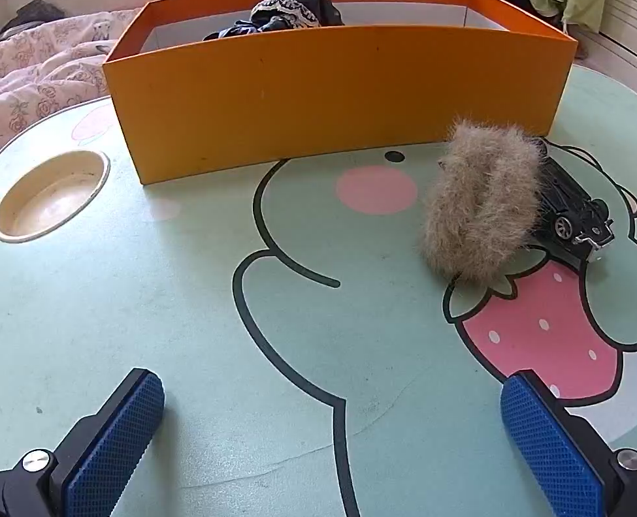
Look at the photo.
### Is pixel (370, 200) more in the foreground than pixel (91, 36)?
yep

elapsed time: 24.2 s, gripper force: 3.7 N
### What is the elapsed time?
The elapsed time is 24.2 s.

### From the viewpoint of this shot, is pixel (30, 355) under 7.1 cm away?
nope

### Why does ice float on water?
Ice floats because it is less dense than liquid water.

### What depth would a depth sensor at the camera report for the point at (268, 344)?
The camera is separated from the point at (268, 344) by 12.8 cm.

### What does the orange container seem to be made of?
It seems to be made of cardboard.

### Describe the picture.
A gripper with two blue-padded fingers is over a pale green table with cartoon line art, on which sit an orange box, a fuzzy brown object and a small black device.

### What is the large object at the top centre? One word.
Box

